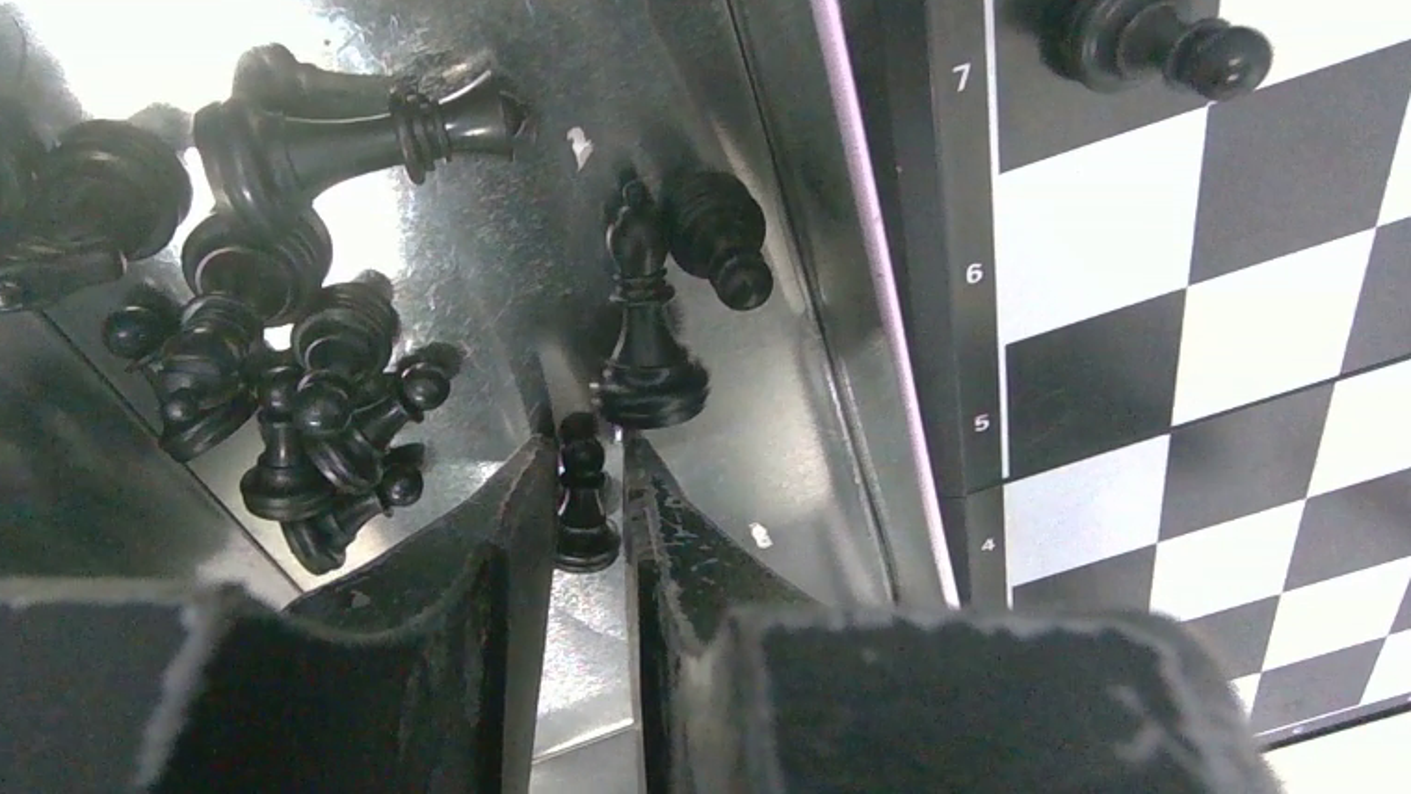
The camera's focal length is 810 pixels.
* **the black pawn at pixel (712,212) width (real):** 0.014 metres
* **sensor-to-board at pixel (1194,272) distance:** 0.132 metres
